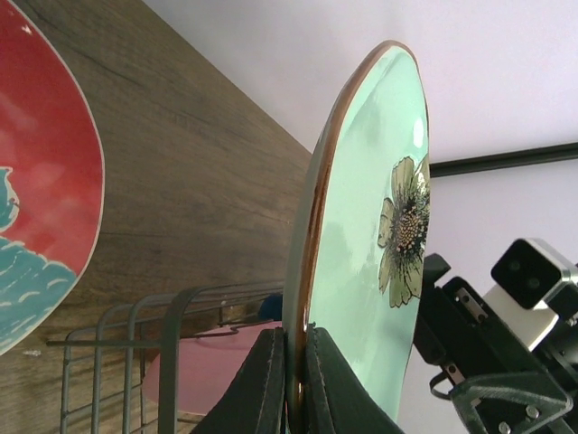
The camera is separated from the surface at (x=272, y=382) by 6.7 centimeters.
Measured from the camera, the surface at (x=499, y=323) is 27.1 centimeters away.
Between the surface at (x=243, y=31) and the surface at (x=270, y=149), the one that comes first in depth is the surface at (x=243, y=31).
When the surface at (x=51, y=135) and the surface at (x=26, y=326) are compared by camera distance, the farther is the surface at (x=51, y=135).
